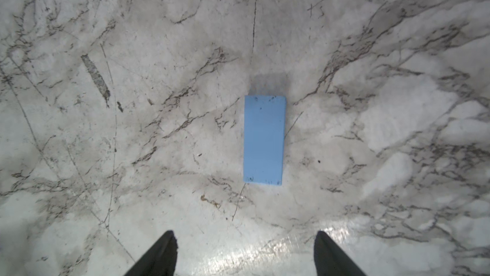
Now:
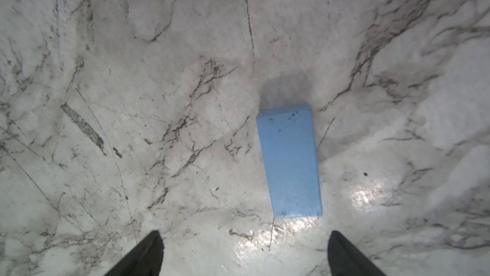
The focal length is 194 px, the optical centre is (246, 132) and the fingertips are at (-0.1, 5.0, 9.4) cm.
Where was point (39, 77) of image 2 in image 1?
[71, 27]
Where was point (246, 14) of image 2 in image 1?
[252, 21]
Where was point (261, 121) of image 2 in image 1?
[248, 99]
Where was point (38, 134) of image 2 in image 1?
[50, 76]
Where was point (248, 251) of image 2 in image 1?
[214, 218]
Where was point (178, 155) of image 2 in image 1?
[174, 119]
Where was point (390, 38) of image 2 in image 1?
[347, 62]
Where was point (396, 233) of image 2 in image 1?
[336, 216]
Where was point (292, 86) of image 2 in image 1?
[276, 81]
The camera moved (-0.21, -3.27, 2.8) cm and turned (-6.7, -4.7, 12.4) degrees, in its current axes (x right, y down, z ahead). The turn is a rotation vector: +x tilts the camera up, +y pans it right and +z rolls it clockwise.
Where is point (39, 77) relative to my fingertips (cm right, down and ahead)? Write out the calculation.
In image 1: (71, 27)
Lens distortion: small, but non-square pixels can throw off triangulation
Depth by eye ≈ 14.3 cm
Right of the camera ≈ -15.3 cm
Down from the camera ≈ -3.8 cm
Offset = (right, down, depth) − fingertips = (-15.3, -3.8, 14.3) − (-0.1, 5.0, 9.4) = (-15.2, -8.8, 4.9) cm
Would closing now pinch that exact spot? no
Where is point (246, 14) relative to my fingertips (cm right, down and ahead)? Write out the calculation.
In image 1: (252, 21)
Lens distortion: small, but non-square pixels can throw off triangulation
Depth by eye ≈ 10.2 cm
Right of the camera ≈ 0.0 cm
Down from the camera ≈ -5.8 cm
Offset = (right, down, depth) − fingertips = (0.0, -5.8, 10.2) − (-0.1, 5.0, 9.4) = (0.1, -10.8, 0.8) cm
Would closing now pinch that exact spot? no
